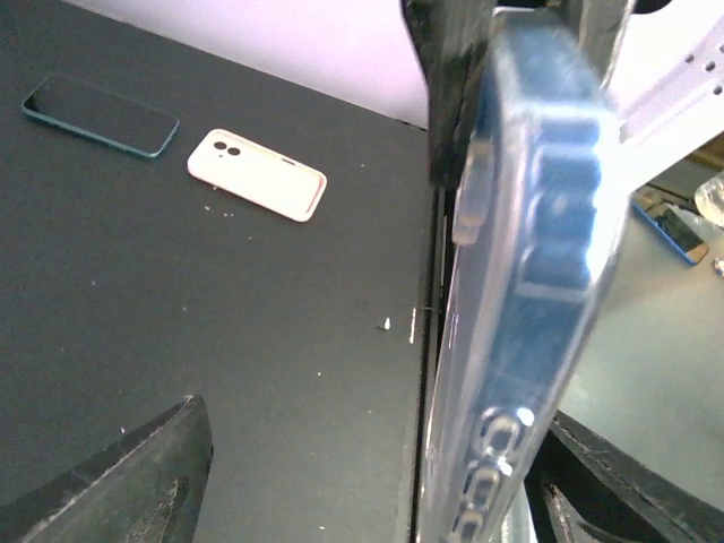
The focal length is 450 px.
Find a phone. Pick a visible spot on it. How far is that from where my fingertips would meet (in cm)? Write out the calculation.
Where the fingertips would meet: at (366, 428), depth ≈ 9.6 cm
Phone: at (66, 102), depth ≈ 49.3 cm
Ahead = object depth − fingertip depth = 49.3 − 9.6 = 39.7 cm
Right of the fingertips ≈ -33.5 cm
Down from the fingertips ≈ -22.6 cm
Straight-line distance = √(ahead² + right² + down²) = √(39.7² + (-33.5)² + (-22.6)²) = 56.6 cm
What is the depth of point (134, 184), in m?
0.472
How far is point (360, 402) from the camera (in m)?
0.428
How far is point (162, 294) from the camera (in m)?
0.421
